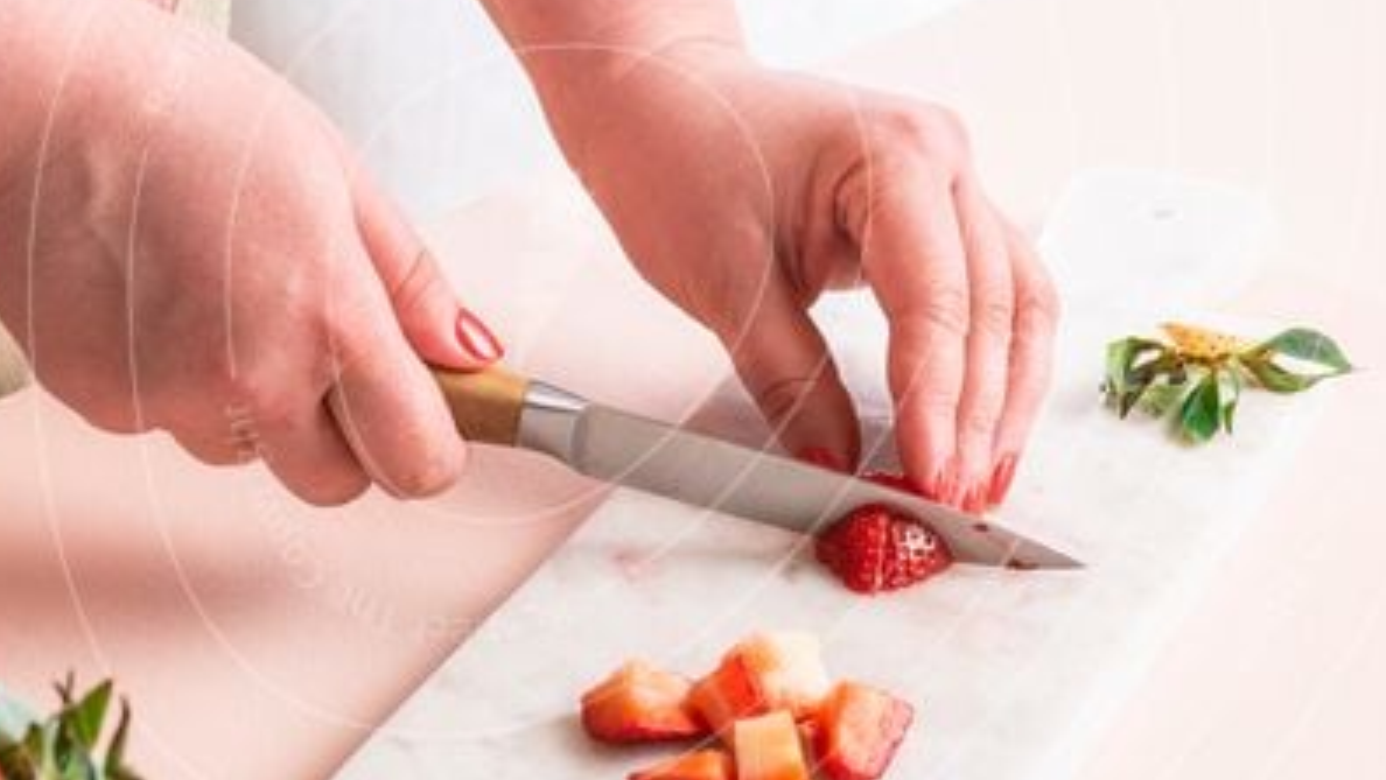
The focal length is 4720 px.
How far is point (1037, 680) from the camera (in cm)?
90.8
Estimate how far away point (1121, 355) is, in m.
1.027
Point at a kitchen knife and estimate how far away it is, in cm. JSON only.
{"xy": [701, 466], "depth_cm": 98.1}
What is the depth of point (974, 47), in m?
1.231
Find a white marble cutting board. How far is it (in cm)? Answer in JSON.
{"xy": [939, 648], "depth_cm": 92.2}
